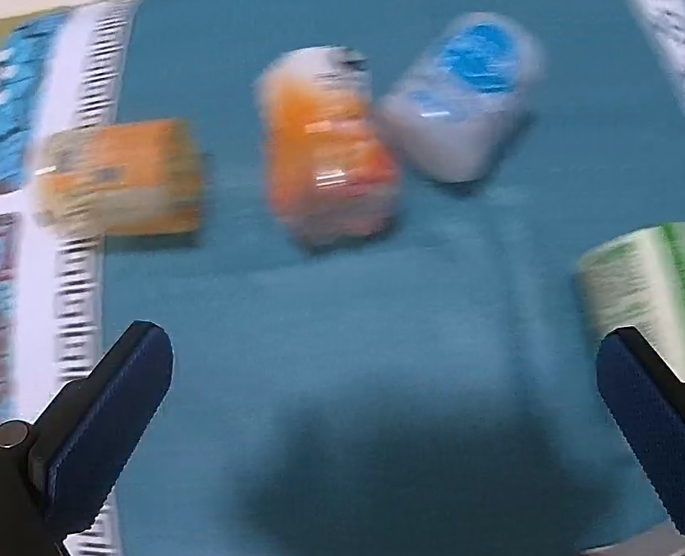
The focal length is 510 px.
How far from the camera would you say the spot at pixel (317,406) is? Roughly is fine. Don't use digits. two hundred forty-five millimetres
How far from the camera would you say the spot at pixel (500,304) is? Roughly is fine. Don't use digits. two hundred fifty-two millimetres
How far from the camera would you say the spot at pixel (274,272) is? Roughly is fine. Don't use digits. two hundred sixty-four millimetres
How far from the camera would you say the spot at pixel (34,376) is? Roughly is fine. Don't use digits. two hundred fifty-two millimetres
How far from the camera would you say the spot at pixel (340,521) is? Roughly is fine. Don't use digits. two hundred twenty-eight millimetres
